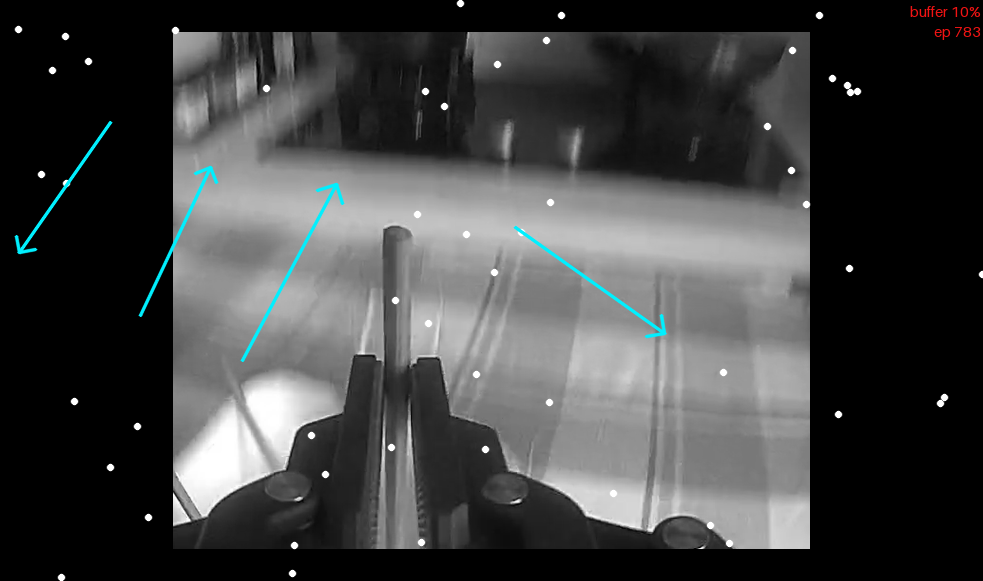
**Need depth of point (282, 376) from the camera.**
approx. 496 mm

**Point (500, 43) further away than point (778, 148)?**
yes

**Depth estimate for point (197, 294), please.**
approx. 582 mm

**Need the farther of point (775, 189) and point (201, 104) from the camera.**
point (201, 104)

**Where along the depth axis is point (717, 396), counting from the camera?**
approx. 489 mm

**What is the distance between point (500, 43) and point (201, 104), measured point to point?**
approx. 584 mm

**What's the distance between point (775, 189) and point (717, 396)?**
approx. 342 mm

